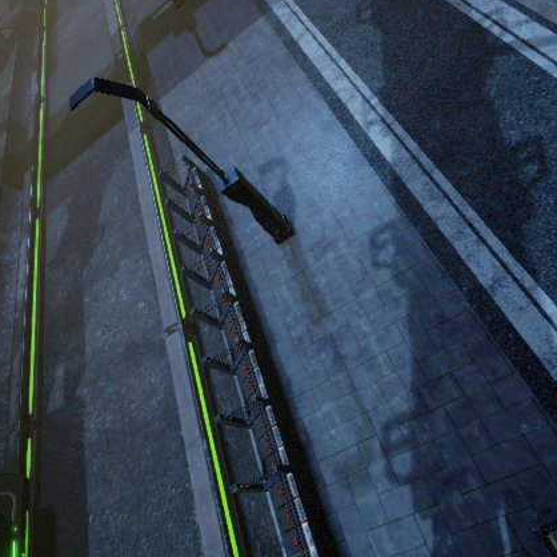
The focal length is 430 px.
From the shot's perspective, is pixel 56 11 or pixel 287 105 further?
pixel 56 11

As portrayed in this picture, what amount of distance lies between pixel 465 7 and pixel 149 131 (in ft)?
39.9

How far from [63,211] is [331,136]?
1338 cm

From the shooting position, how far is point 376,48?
11.4 m

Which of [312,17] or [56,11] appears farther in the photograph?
[56,11]

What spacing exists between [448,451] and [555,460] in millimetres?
1431

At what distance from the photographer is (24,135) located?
914 inches

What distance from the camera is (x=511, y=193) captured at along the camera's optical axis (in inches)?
330

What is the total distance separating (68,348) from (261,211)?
9.61 meters

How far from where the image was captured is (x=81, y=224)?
56.7 feet

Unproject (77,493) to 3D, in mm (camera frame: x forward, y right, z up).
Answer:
(12117, -5687, -6017)

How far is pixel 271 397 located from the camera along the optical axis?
27.9ft

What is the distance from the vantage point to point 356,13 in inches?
486

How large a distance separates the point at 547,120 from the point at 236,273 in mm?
7231

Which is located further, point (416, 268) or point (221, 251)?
point (221, 251)

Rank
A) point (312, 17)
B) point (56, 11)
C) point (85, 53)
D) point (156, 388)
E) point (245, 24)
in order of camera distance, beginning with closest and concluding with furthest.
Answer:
point (156, 388) → point (312, 17) → point (245, 24) → point (85, 53) → point (56, 11)

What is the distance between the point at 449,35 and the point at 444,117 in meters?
2.55

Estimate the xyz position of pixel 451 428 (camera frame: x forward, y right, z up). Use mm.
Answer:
(7484, 2820, -2443)

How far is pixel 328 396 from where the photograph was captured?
28.3ft

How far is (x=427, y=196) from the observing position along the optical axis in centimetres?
917

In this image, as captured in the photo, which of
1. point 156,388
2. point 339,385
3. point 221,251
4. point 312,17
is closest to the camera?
point 339,385

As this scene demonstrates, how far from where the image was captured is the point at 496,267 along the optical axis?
26.4 feet

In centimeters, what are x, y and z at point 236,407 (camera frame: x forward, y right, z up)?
(1036, -104, -302)
